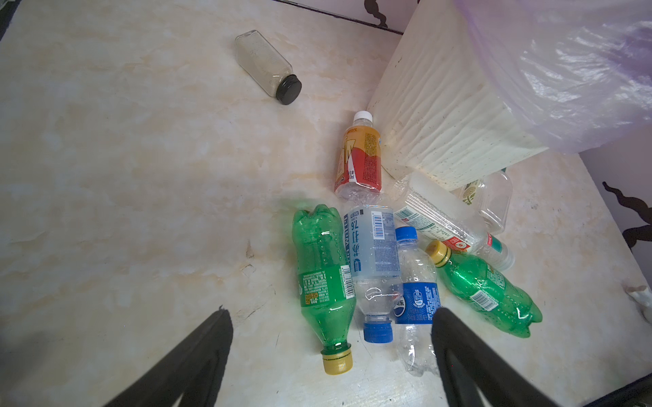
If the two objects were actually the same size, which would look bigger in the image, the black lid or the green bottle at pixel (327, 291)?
The green bottle.

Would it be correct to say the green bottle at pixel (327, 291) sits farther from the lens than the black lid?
No.

